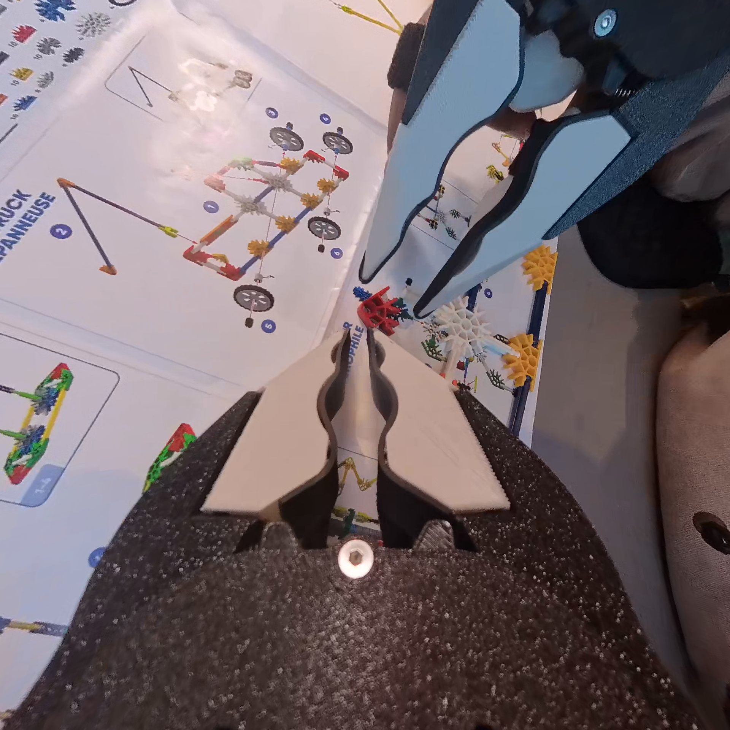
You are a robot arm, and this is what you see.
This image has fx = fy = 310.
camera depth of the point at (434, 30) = 3.9 inches
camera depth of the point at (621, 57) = 3.8 inches
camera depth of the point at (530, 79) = 4.5 inches
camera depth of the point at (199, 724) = 1.4 inches
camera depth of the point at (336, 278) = 6.6 inches
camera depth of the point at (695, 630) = 7.5 inches
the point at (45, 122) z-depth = 5.2 inches
